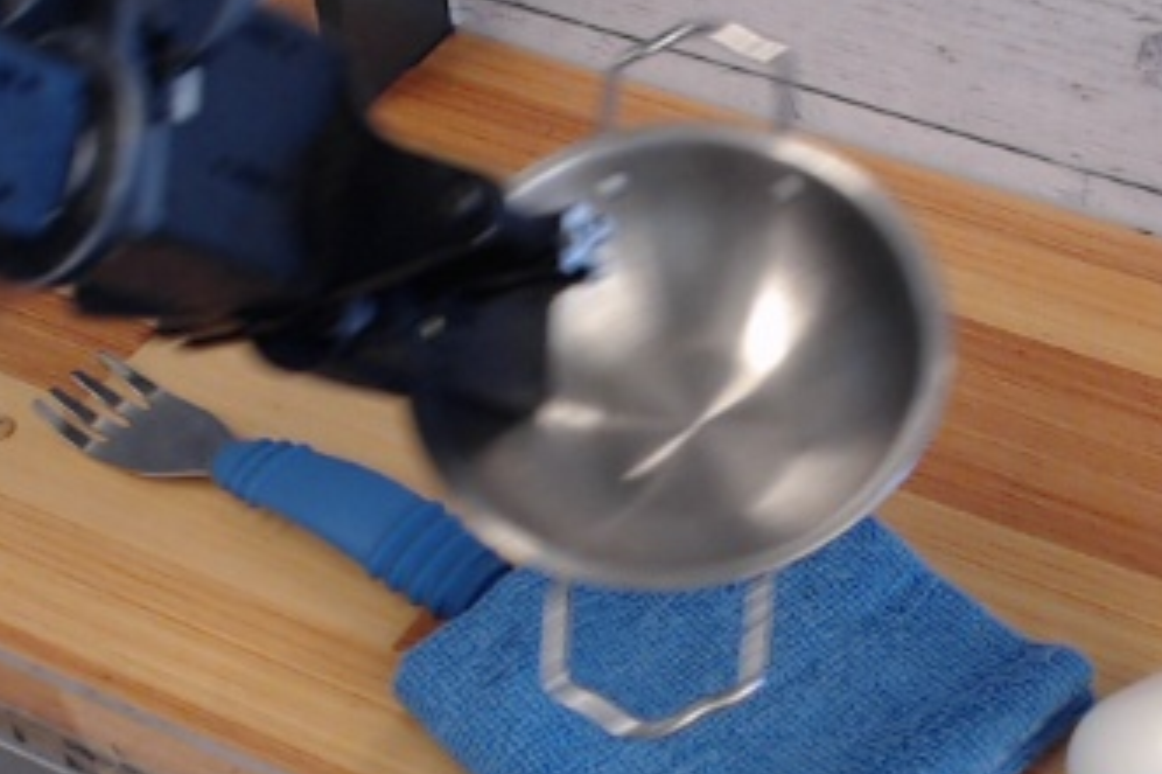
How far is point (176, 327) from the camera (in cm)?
39.8
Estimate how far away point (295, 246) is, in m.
0.346
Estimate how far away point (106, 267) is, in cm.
33.6
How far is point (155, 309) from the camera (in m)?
0.373
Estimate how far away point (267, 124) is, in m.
0.343
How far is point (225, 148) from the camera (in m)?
0.336
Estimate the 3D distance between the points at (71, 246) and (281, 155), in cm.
4.3
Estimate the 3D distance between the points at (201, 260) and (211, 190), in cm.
1.1
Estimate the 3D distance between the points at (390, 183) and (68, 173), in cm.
5.1
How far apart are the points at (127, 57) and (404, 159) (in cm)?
4.5
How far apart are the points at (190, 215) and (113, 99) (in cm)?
2.2
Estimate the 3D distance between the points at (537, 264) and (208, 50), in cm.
6.1
